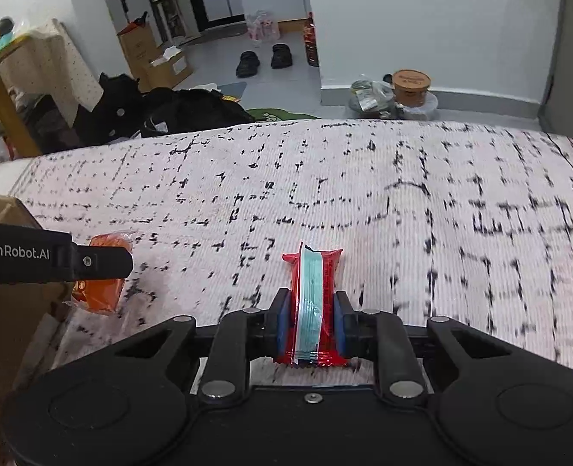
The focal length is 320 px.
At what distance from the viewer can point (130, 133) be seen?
3.997 ft

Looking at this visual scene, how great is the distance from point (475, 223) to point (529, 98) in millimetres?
1223

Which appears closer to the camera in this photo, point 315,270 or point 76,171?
point 315,270

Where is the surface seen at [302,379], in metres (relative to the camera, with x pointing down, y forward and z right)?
(0.072, 0.146, 0.007)

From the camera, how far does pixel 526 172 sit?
17.9cm

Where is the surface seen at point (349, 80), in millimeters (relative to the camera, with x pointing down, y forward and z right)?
(-590, 1122, 235)

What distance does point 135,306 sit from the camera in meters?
0.201

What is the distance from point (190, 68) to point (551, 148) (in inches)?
80.49

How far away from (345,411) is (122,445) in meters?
0.040

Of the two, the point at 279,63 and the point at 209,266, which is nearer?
the point at 209,266

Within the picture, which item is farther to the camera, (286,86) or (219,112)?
(286,86)

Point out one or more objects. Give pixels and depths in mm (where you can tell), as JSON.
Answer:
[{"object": "red snack bar", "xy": [313, 301], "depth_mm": 128}, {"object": "cloth", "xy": [432, 203], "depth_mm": 180}, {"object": "orange packet", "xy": [101, 279]}]

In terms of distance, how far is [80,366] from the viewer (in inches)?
2.25

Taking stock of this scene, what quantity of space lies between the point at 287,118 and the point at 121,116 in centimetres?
75.6

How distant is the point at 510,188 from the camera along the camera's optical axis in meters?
0.177

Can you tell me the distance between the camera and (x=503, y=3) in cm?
67.8

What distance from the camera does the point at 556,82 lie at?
0.756 metres

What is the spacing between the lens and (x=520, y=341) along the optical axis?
12.3 centimetres
